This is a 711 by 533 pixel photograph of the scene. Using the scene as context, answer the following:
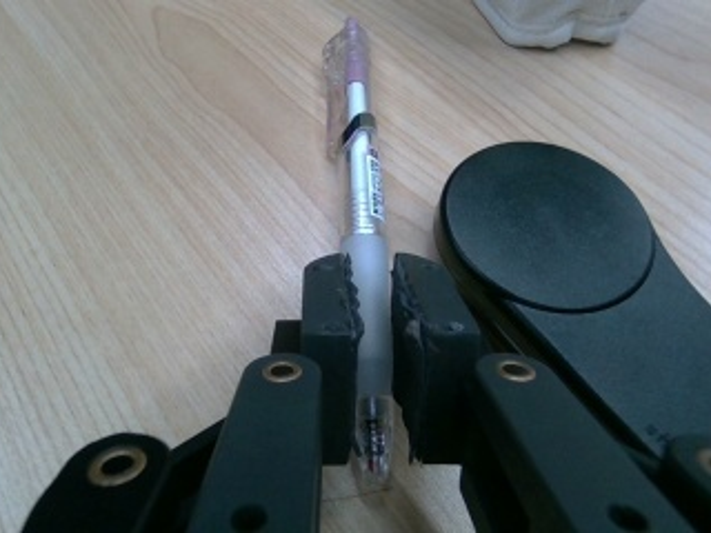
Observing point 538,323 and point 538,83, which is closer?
point 538,323

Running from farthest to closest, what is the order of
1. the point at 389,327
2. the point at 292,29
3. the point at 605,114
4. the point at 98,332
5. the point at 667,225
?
the point at 292,29
the point at 605,114
the point at 667,225
the point at 98,332
the point at 389,327

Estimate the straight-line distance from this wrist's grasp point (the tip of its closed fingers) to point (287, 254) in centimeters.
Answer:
2.6

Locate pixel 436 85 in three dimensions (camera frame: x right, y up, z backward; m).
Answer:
(0.027, 0.060, -0.163)

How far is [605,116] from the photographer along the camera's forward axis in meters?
0.156

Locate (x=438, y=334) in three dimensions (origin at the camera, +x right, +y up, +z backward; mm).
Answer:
(12, -10, -74)

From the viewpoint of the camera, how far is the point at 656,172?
0.144 m

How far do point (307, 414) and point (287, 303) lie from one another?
58 millimetres

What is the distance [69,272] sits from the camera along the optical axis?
12.0 centimetres

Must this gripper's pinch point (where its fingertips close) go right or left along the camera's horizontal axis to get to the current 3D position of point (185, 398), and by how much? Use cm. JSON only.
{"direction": "left", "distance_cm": 4.0}

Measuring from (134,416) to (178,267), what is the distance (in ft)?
0.125

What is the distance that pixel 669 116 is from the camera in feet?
0.514

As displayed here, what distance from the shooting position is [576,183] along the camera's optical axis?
0.117 metres

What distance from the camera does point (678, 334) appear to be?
3.90 inches

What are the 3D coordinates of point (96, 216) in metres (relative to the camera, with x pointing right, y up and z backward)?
(-0.072, 0.014, -0.130)

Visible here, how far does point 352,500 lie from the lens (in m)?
0.093

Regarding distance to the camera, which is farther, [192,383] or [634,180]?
[634,180]

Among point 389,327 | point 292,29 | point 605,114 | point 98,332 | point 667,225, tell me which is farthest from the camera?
point 292,29

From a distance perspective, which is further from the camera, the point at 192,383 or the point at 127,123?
the point at 127,123

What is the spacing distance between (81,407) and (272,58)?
12.8 centimetres

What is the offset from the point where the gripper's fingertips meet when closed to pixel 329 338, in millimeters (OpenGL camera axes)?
(-7, -5, 39)

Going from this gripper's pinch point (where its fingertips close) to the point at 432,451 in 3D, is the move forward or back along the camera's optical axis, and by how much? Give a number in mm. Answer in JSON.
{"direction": "back", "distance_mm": 36}

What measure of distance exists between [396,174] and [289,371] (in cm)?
8.4

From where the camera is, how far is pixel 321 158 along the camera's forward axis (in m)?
0.143

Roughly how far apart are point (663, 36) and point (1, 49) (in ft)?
0.795

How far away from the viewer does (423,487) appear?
0.091 meters
